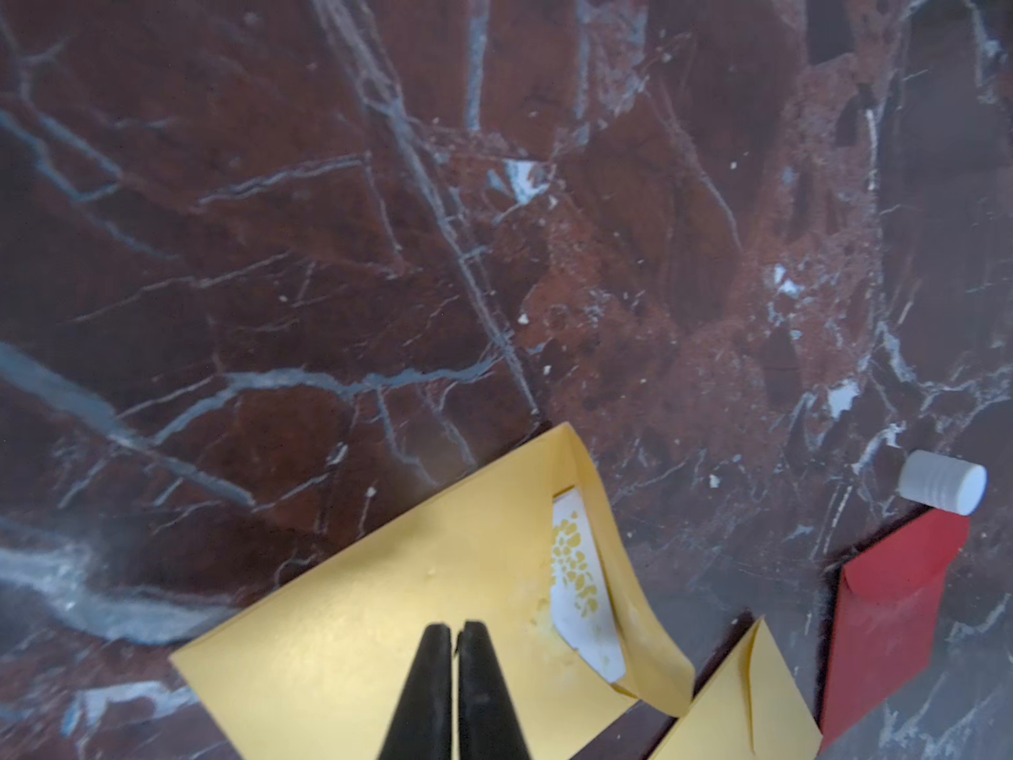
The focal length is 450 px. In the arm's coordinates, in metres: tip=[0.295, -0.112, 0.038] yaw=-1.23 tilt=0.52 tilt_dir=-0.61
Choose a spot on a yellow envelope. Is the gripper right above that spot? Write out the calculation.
Yellow envelope: at (372, 660)
Going straight down, the gripper lands at: (414, 580)
Offset right in the picture ≈ -0.012 m
Offset up in the picture ≈ -0.018 m
Picture right, in the arm's axes = (cos(yaw), sin(yaw)) = (cos(-1.23), sin(-1.23)) = (0.334, -0.942)
Picture up, in the arm's axes = (-sin(yaw), cos(yaw)) = (0.942, 0.334)
Move = offset right * picture right + offset up * picture up = -0.012 * (0.334, -0.942) + (-0.018) * (0.942, 0.334) = (-0.021, 0.005) m
New position = tip + move = (0.295, -0.112) + (-0.021, 0.005) = (0.274, -0.107) m
Distance to move = sqrt((-0.021)^2 + 0.005^2) = 0.022 m
Lined up (within 0.02 m)? 0.022 >= 0.02, so no
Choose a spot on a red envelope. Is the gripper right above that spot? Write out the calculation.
Red envelope: at (888, 617)
Going straight down, the gripper lands at: (414, 580)
Offset right in the picture ≈ 0.257 m
Offset up in the picture ≈ -0.083 m
Picture right, in the arm's axes = (cos(yaw), sin(yaw)) = (cos(-1.23), sin(-1.23)) = (0.334, -0.942)
Picture up, in the arm's axes = (-sin(yaw), cos(yaw)) = (0.942, 0.334)
Move = offset right * picture right + offset up * picture up = 0.257 * (0.334, -0.942) + (-0.083) * (0.942, 0.334) = (0.008, -0.270) m
New position = tip + move = (0.295, -0.112) + (0.008, -0.270) = (0.303, -0.382) m
Distance to move = sqrt(0.008^2 + (-0.270)^2) = 0.270 m
Lined up (within 0.02 m)? 0.270 >= 0.02, so no
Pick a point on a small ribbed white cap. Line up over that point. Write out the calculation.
Small ribbed white cap: at (942, 480)
Going straight down, the gripper lands at: (414, 580)
Offset right in the picture ≈ 0.255 m
Offset up in the picture ≈ -0.008 m (measured in the arm's xy plane; from this camera angle, the point appears above the landing spot)
Picture right, in the arm's axes = (cos(yaw), sin(yaw)) = (cos(-1.23), sin(-1.23)) = (0.334, -0.942)
Picture up, in the arm's axes = (-sin(yaw), cos(yaw)) = (0.942, 0.334)
Move = offset right * picture right + offset up * picture up = 0.255 * (0.334, -0.942) + (-0.008) * (0.942, 0.334) = (0.078, -0.243) m
New position = tip + move = (0.295, -0.112) + (0.078, -0.243) = (0.373, -0.355) m
Distance to move = sqrt(0.078^2 + (-0.243)^2) = 0.255 m
Lined up to begin with (within 0.02 m)? 0.255 >= 0.02, so no
